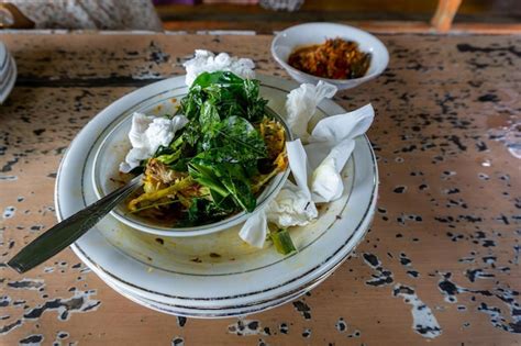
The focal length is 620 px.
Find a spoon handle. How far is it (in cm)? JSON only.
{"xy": [69, 230], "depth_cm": 40.2}
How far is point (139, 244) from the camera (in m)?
0.420
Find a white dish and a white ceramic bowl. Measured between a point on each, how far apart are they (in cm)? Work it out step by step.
White dish: pixel (194, 256), depth ≈ 43.0 cm
White ceramic bowl: pixel (112, 174), depth ≈ 45.6 cm
Difference across the image ≈ 8.4 cm
Depth difference = 45.6 - 43.0 = 2.6 cm
Total distance = sqrt(difference across the image^2 + depth difference^2) = sqrt(8.4^2 + 2.6^2) = 8.8 cm
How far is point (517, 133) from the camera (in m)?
0.552
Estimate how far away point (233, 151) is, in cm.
42.8
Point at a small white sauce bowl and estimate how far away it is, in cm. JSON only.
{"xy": [320, 37], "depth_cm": 64.1}
